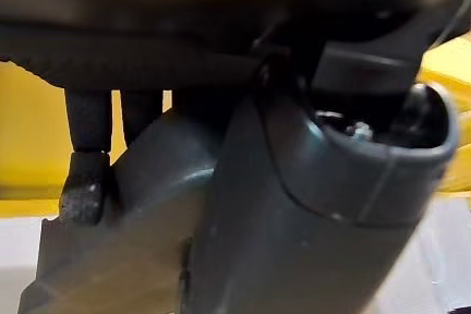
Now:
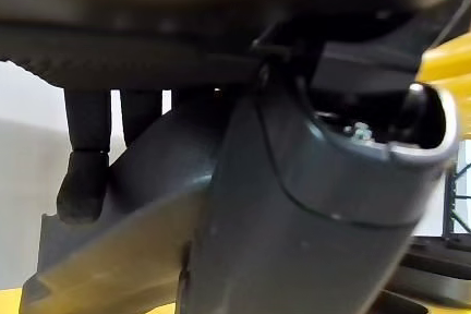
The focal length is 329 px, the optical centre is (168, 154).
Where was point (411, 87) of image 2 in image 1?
on the gripper
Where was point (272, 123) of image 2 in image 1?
on the gripper
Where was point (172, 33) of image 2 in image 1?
on the gripper
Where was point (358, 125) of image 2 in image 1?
on the gripper
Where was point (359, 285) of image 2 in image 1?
on the gripper
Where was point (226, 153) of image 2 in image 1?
on the gripper
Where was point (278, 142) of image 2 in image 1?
on the gripper
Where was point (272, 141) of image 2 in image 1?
on the gripper
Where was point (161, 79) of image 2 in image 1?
on the gripper
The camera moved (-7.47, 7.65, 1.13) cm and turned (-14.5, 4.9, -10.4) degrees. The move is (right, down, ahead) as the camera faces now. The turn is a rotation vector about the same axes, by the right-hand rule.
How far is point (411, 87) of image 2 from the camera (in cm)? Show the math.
Match in image 1: it moves with the camera, so can't triangulate
Depth by eye ~ 6.0 cm
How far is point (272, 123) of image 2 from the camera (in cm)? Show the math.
Match in image 1: it moves with the camera, so can't triangulate
Depth by eye ~ 6.3 cm
